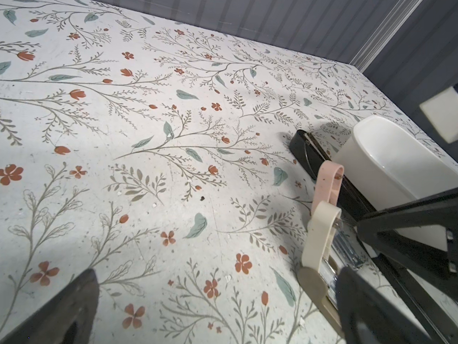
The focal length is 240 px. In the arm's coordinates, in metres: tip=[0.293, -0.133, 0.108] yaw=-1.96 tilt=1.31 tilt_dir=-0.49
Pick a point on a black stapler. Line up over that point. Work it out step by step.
Black stapler: at (308, 148)
Where the gripper would land: (162, 340)
Error right in the image ≈ 0.160 m
Error up in the image ≈ 0.197 m
Image right, in the arm's axes = (cos(yaw), sin(yaw)) = (cos(-1.96), sin(-1.96)) = (-0.379, -0.925)
Image up, in the arm's axes = (-sin(yaw), cos(yaw)) = (0.925, -0.379)
Move = error right × image right + error up × image up = 0.160 × (-0.379, -0.925) + 0.197 × (0.925, -0.379) = (0.122, -0.223) m
Target = tip + move = (0.293, -0.133) + (0.122, -0.223) = (0.415, -0.356) m
Distance to move = √(0.122² + (-0.223)²) = 0.254 m
Lined up to begin with (within 0.02 m)? 0.254 ≥ 0.02, so no
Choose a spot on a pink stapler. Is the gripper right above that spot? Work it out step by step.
Pink stapler: at (327, 182)
Where the gripper would land: (162, 340)
Error right in the image ≈ 0.132 m
Error up in the image ≈ 0.111 m
Image right, in the arm's axes = (cos(yaw), sin(yaw)) = (cos(-1.96), sin(-1.96)) = (-0.379, -0.925)
Image up, in the arm's axes = (-sin(yaw), cos(yaw)) = (0.925, -0.379)
Move = error right × image right + error up × image up = 0.132 × (-0.379, -0.925) + 0.111 × (0.925, -0.379) = (0.053, -0.164) m
Target = tip + move = (0.293, -0.133) + (0.053, -0.164) = (0.346, -0.297) m
Distance to move = √(0.053² + (-0.164)²) = 0.172 m
Lined up (within 0.02 m)? 0.172 ≥ 0.02, so no
